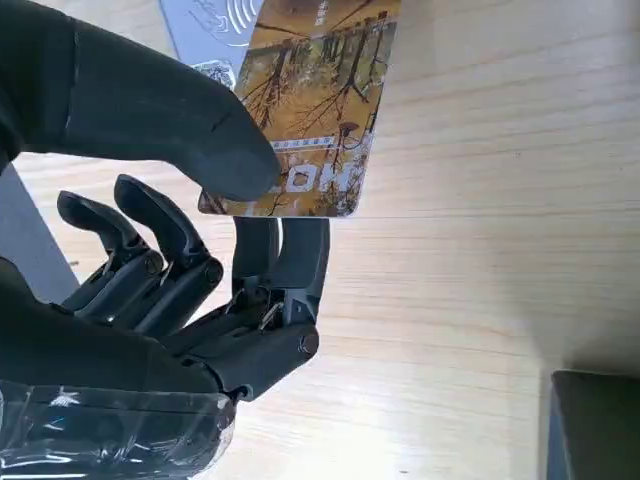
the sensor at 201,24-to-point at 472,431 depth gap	8.8 centimeters
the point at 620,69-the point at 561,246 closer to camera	the point at 620,69
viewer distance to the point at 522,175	19.8 centimeters
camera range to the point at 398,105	20.0 centimeters
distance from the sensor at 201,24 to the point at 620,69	17.7 centimeters
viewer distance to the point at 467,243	22.5 centimeters
